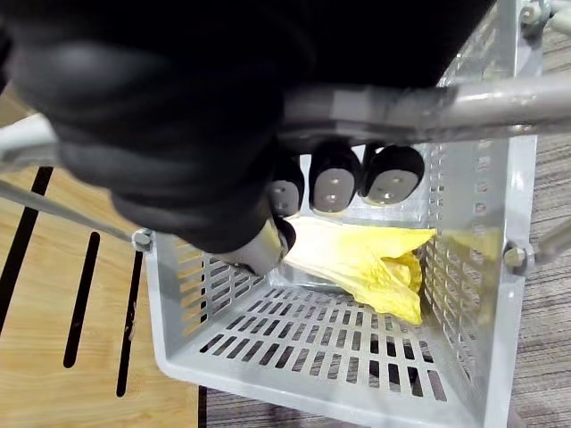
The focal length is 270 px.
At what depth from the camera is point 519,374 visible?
0.46 m

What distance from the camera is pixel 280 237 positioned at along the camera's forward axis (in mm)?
106

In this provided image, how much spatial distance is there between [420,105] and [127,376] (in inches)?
21.29

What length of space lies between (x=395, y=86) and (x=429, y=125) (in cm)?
1.2

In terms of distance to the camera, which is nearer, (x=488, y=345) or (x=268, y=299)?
(x=488, y=345)

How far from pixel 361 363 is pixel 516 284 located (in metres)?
0.15

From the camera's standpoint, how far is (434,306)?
298 mm

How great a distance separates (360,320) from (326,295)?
68 mm

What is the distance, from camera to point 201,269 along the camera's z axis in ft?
0.99

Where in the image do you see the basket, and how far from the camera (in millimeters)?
[339,358], 262 millimeters

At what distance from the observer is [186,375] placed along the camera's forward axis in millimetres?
272

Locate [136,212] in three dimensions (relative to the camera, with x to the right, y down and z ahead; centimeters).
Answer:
(-3.6, -0.3, 6.9)

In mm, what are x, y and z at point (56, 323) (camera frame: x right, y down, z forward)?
(-294, 131, 354)

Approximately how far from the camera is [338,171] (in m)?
0.09

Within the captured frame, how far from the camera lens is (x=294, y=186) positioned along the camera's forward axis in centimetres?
9.4

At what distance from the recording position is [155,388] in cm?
48.6

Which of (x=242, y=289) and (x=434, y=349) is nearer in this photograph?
(x=434, y=349)

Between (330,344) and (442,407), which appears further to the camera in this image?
(330,344)
